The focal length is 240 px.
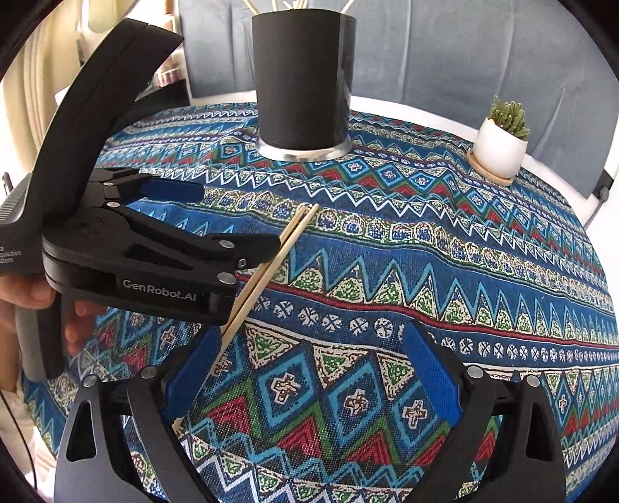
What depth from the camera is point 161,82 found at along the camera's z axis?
1.449ft

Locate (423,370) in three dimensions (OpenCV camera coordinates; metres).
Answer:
(0.049, 0.048, 0.084)

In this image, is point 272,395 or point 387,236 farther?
point 387,236

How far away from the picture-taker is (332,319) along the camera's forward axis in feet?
0.426

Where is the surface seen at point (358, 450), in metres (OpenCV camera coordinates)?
(0.024, 0.093, 0.084)

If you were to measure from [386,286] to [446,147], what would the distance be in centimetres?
26.1

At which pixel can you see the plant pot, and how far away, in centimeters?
(499, 149), 20.8 centimeters

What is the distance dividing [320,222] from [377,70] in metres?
0.416

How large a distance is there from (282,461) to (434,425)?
0.078 m

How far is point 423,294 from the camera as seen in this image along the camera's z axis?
13.8cm

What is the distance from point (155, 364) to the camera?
0.353 feet

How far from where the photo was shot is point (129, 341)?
0.376 ft

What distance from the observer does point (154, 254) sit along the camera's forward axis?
0.235 feet

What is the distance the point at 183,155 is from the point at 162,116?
1.034ft

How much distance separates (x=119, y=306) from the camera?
0.061 metres

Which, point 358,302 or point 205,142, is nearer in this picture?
point 358,302

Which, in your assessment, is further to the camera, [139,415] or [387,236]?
[387,236]

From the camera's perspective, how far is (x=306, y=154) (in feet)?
0.763
